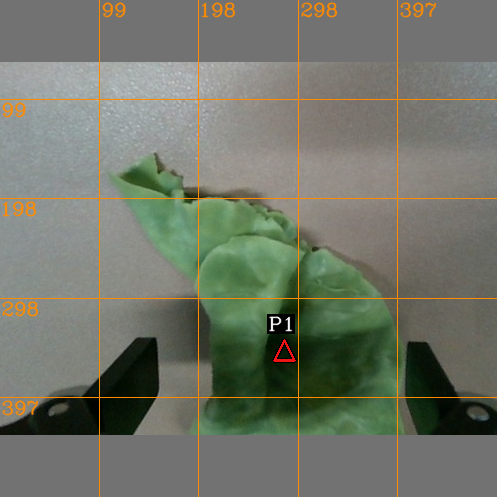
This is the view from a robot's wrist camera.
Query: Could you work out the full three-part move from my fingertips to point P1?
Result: right by 0.1 cm, up by 1.0 cm, back by 1.2 cm
